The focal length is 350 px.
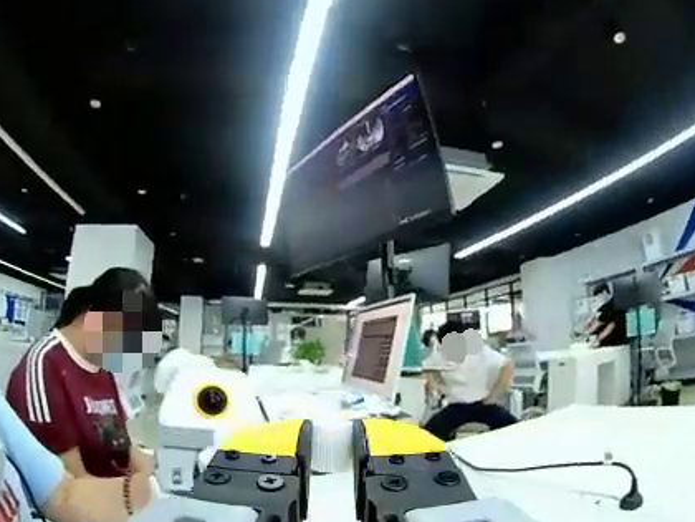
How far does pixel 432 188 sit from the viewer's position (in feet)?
2.234

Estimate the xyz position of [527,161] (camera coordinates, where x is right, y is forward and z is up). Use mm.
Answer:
(1906, 3253, 1044)

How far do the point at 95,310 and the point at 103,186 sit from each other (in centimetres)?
374.7

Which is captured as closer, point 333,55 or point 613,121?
point 333,55

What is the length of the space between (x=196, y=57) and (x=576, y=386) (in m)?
4.130

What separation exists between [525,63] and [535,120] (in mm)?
721

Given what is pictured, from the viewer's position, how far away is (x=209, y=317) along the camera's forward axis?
558.0 centimetres

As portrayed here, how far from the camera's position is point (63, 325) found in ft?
2.079

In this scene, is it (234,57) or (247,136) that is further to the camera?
(247,136)

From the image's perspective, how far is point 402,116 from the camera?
29.28 inches

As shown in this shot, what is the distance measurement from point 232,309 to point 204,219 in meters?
1.249

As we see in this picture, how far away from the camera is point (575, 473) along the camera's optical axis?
1.386 ft

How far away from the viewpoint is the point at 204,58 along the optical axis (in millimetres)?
1995

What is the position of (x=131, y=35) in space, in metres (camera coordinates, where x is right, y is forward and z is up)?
(-1.433, 1.648, 1.518)

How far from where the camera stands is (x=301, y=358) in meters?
3.315

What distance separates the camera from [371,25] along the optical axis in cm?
189.8

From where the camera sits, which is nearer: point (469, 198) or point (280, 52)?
point (280, 52)

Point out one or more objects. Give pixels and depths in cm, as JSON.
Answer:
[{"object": "monitor", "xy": [378, 343], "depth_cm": 82.6}]
